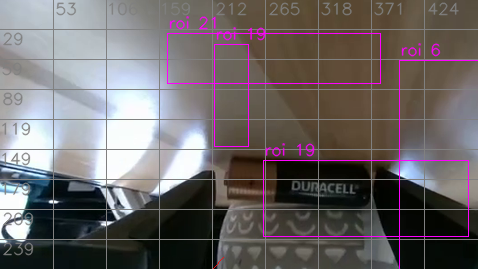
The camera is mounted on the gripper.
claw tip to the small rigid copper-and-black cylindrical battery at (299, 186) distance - 0.9 centimetres
